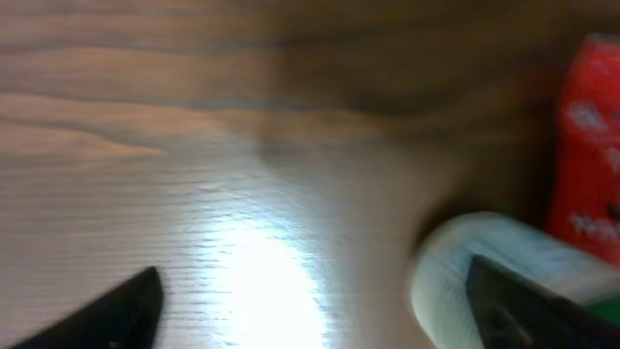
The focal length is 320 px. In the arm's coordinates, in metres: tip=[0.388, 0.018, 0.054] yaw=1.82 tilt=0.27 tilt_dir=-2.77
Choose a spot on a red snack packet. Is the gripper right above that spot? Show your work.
Red snack packet: pixel (584, 214)
Spot straight below the gripper: (312, 222)
Error right in the image ≈ 0.113 m
Error up in the image ≈ 0.013 m
Image right, in the arm's axes = (cos(yaw), sin(yaw)) = (cos(1.82), sin(1.82)) = (-0.247, 0.969)
Image up, in the arm's axes = (-sin(yaw), cos(yaw)) = (-0.969, -0.247)
Move = error right · image right + error up · image up = 0.113 · (-0.247, 0.969) + 0.013 · (-0.969, -0.247) = (-0.041, 0.106) m
New position = tip + move = (0.388, 0.018) + (-0.041, 0.106) = (0.347, 0.124) m
Distance to move = √((-0.041)² + 0.106²) = 0.114 m
Lined up (within 0.02 m)? 0.114 ≥ 0.02, so no
